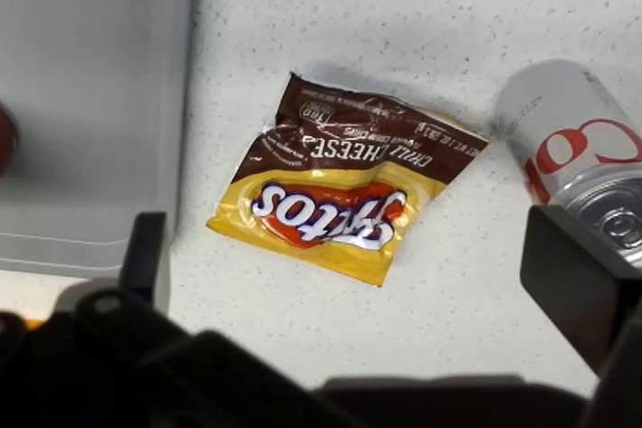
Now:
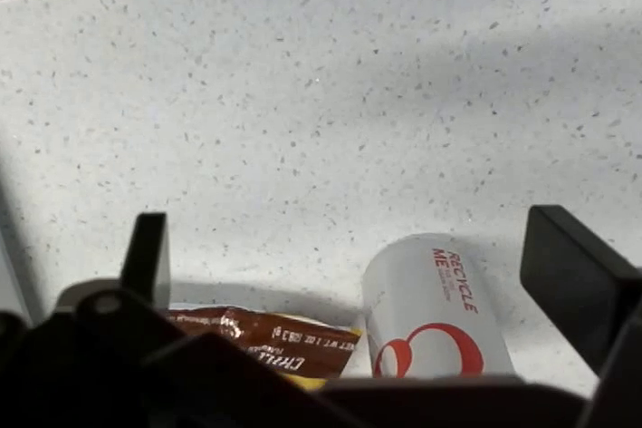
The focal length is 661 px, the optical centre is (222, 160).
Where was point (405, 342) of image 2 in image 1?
[577, 131]
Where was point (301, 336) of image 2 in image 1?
[439, 135]
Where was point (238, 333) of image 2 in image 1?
[387, 122]
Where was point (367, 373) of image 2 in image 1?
[459, 189]
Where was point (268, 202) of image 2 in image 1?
[444, 4]
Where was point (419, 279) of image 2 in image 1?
[576, 89]
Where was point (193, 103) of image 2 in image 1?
out of view
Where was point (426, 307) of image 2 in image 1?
[589, 108]
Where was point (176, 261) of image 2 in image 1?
[334, 51]
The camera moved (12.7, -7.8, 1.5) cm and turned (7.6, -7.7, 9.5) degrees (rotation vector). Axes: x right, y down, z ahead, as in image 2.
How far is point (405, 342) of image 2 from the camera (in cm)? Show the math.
Match in image 1: (577, 131)
Lens distortion: small
Corrected for the turn = (577, 131) rotated by (-7.6, 7.7, -9.5) degrees = (696, 149)
Parallax in x = 696 − 405 = 291 px
Pixels from centre = 696 − 222 = 474 px
Depth = (focal length × move right − pixels from centre × move ahead) ÷ parallax = (661 × 12.7 − 474 × 1.5) ÷ 291 = (8394.7 − 711) ÷ 291 = 7683.7 ÷ 291 = 26.4 cm
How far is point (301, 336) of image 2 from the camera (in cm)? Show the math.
Match in image 1: (439, 135)
Lens distortion: small
Corrected for the turn = (439, 135) rotated by (-7.6, 7.7, -9.5) degrees = (542, 178)
Parallax in x = 542 − 301 = 241 px
Pixels from centre = 542 − 222 = 320 px
Depth = (focal length × move right − pixels from centre × move ahead) ÷ parallax = (661 × 12.7 − 320 × 1.5) ÷ 241 = (8394.7 − 480) ÷ 241 = 7914.7 ÷ 241 = 32.8 cm
